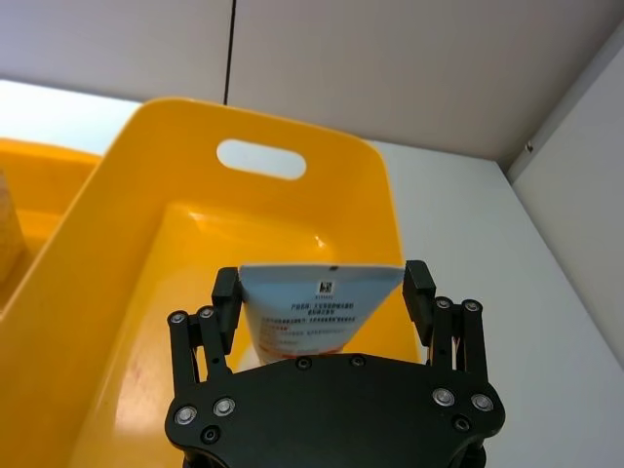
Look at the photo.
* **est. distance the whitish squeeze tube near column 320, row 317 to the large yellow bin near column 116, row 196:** 175 millimeters.
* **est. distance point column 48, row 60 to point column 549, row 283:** 648 millimeters.
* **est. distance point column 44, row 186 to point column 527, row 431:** 468 millimeters.
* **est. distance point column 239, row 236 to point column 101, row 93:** 278 millimeters.
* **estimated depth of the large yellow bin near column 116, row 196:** 259 millimeters.
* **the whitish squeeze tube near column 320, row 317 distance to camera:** 169 millimeters.
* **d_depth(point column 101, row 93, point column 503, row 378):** 116 millimeters.
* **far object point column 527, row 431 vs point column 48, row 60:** Point column 48, row 60.
